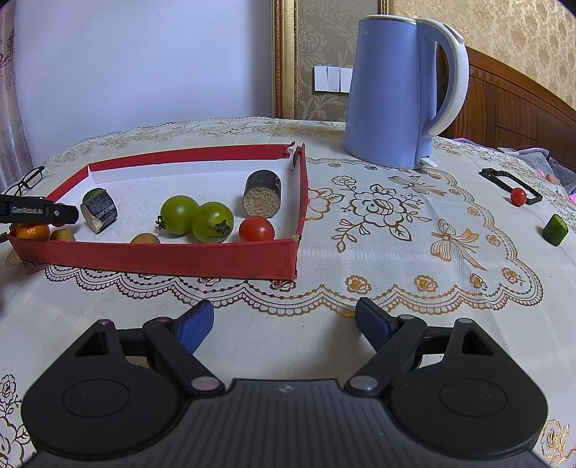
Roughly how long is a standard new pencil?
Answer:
About 19 cm (7.5 inches)
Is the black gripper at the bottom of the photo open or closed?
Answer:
Open
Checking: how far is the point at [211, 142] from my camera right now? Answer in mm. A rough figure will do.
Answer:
450 mm
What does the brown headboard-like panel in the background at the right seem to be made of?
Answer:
Wood
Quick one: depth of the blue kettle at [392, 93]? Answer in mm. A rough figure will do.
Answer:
304 mm
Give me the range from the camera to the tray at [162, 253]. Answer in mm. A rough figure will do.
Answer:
169 mm
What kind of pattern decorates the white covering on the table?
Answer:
Flowers and lacy scrollwork
